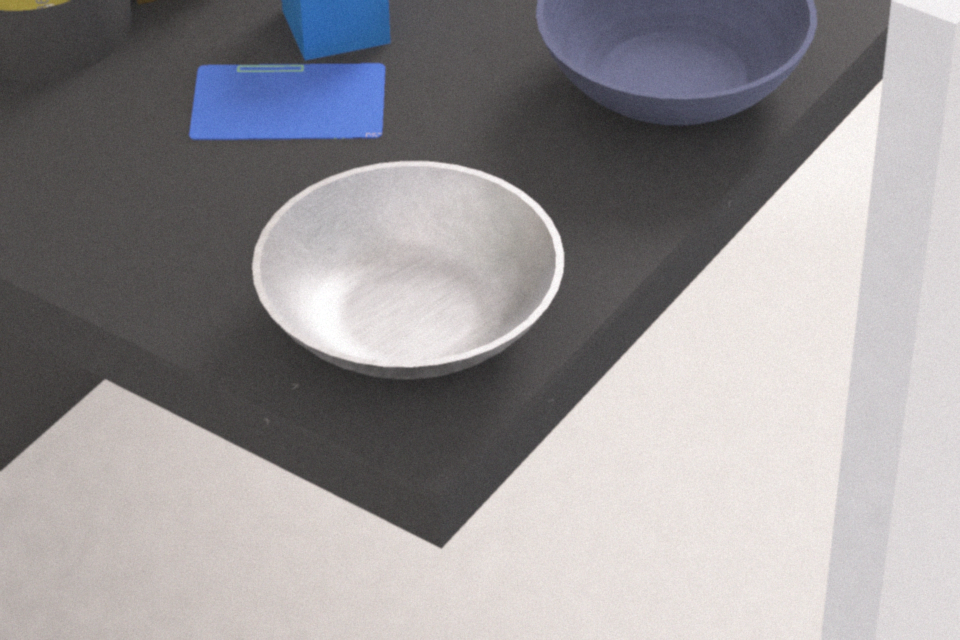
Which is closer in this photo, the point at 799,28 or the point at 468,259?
the point at 468,259

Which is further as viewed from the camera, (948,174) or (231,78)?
(231,78)

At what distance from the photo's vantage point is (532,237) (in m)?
1.105

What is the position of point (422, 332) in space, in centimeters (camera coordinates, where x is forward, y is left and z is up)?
(109.3, 2.3, -0.5)

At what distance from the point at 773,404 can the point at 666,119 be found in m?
1.216

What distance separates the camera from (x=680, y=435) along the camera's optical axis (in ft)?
7.654

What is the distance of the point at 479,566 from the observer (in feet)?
7.294

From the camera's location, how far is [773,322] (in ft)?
8.000

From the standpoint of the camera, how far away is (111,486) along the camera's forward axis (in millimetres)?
2297

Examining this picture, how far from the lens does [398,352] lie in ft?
3.557

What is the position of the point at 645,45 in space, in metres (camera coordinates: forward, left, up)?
(1.234, -0.076, 0.127)

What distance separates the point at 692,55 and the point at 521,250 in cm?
17.1

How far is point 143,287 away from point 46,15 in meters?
0.158

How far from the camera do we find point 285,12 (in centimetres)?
125.8

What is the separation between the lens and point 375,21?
123.4 centimetres

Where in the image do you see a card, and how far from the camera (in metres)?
(288, 102), 1.212 metres

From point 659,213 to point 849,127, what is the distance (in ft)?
5.014

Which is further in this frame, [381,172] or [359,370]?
[381,172]
